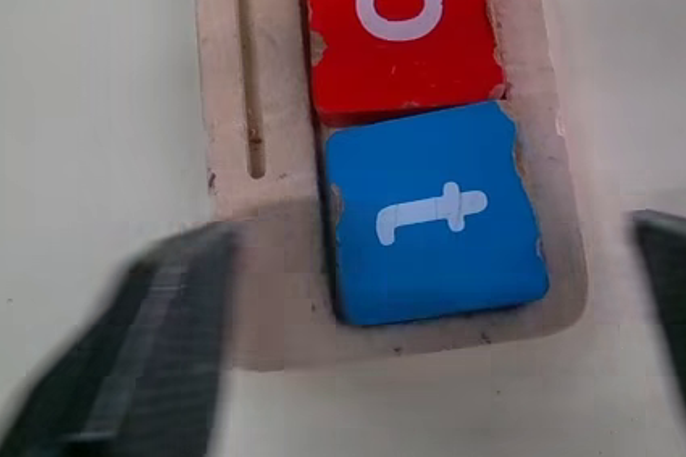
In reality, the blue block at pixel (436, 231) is 3 cm wide.
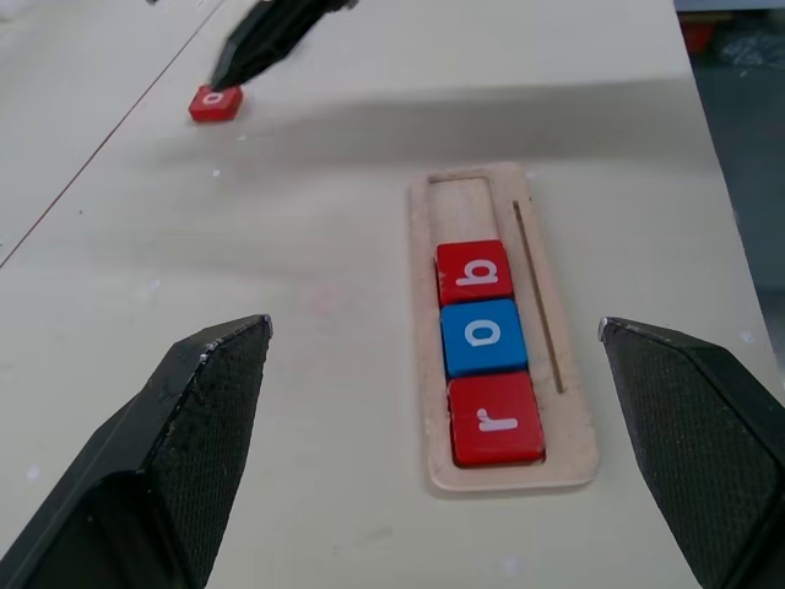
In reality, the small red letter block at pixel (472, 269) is 3 cm wide.
